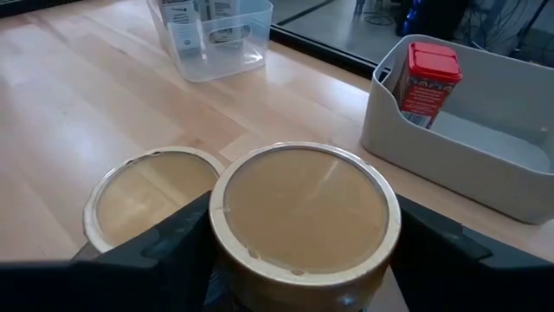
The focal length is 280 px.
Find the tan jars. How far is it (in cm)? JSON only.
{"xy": [302, 216], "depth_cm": 8.4}
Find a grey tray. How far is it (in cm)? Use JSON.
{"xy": [485, 165], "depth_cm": 23.1}
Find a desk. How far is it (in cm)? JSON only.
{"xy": [78, 78], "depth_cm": 37.5}
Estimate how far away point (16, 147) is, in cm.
29.0
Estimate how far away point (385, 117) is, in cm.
26.0
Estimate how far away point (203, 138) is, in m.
0.304
